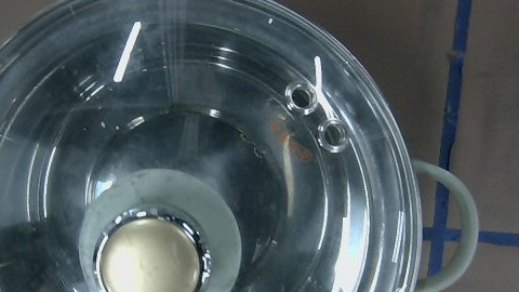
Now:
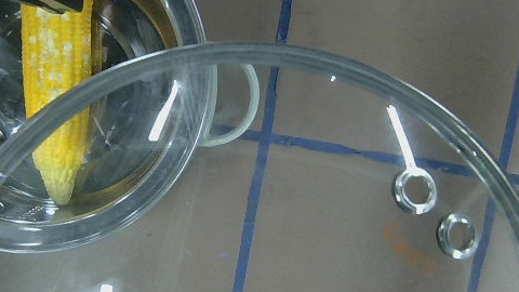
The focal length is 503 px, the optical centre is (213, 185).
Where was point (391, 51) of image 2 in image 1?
out of view
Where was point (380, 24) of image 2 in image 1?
out of view
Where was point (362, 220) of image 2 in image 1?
out of view
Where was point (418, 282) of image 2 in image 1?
out of view
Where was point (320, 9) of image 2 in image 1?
[500, 68]
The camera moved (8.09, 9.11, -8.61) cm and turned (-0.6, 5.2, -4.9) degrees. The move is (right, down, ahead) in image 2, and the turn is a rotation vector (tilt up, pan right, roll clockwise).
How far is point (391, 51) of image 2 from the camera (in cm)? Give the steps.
In image 1: out of view, so can't triangulate
Depth by eye ≈ 47.2 cm
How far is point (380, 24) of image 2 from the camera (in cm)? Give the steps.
In image 1: out of view, so can't triangulate
Depth by eye ≈ 46.8 cm
